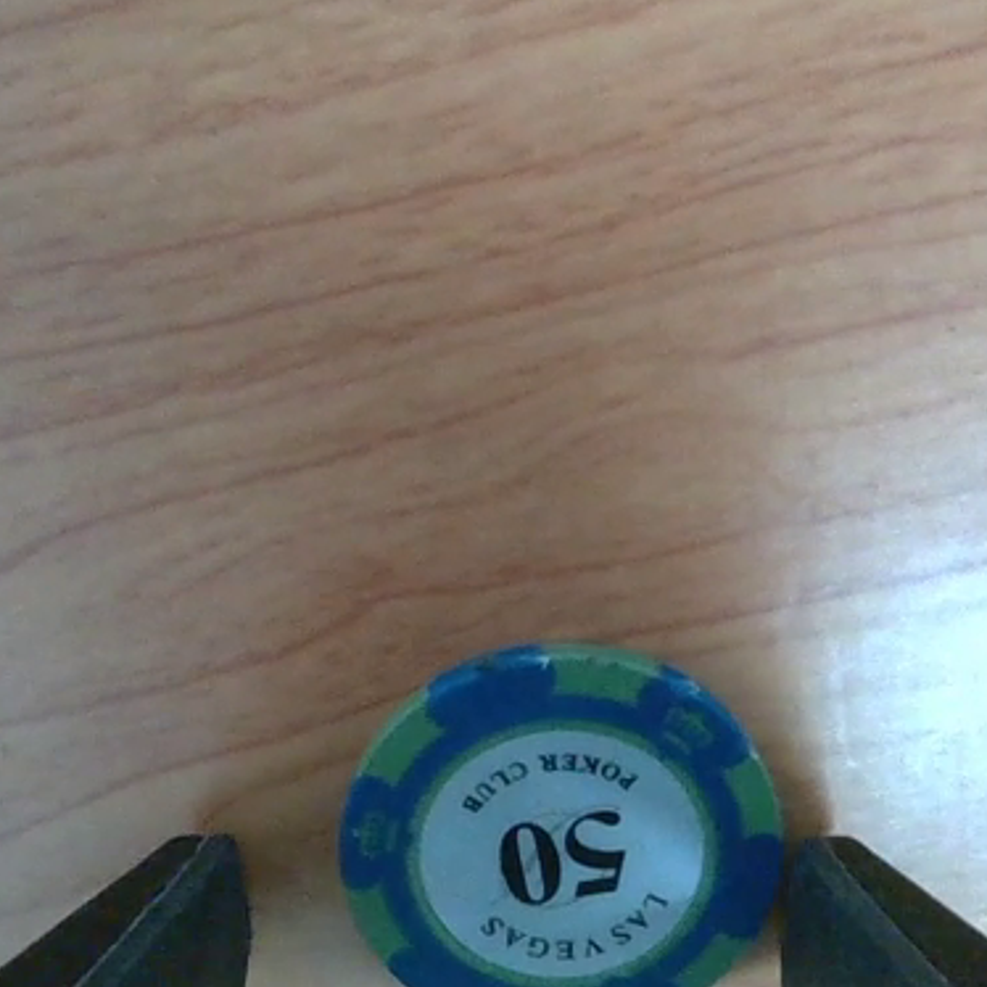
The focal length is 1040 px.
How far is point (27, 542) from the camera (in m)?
0.09
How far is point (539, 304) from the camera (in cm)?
8.2
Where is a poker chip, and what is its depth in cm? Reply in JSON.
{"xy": [563, 832], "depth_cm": 9.2}
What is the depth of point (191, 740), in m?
0.09
